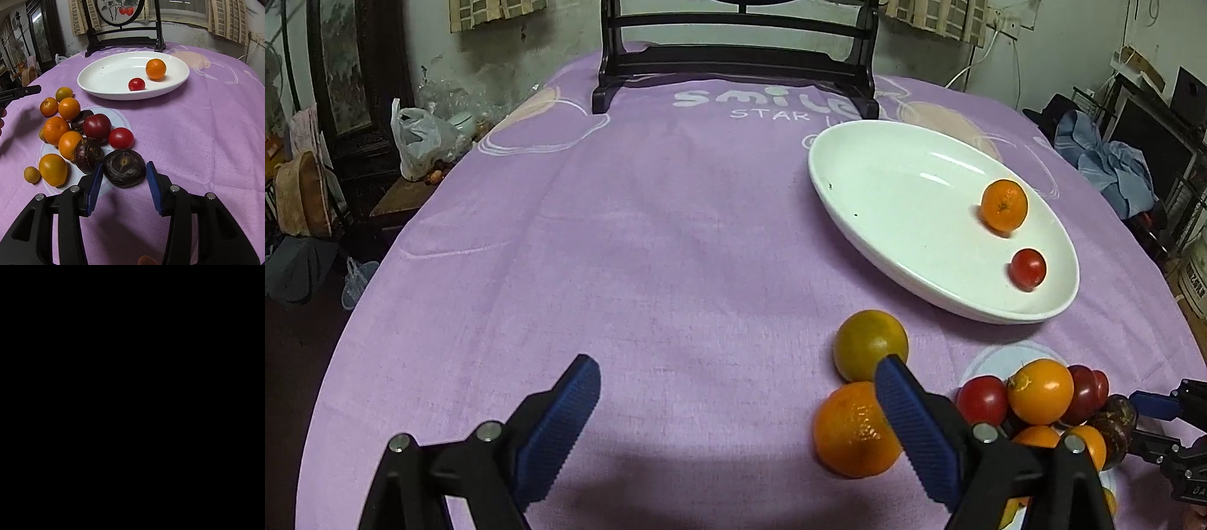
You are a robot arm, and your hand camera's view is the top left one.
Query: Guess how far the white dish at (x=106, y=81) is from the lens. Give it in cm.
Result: 27.4 centimetres
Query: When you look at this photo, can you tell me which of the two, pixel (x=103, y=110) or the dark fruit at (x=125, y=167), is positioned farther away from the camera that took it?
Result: Pixel (x=103, y=110)
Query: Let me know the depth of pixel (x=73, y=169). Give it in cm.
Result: 14.5 centimetres
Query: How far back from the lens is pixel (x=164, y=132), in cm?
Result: 17.1 centimetres
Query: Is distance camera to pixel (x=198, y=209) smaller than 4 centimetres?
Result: No
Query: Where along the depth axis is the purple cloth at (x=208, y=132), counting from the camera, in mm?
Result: 159 millimetres
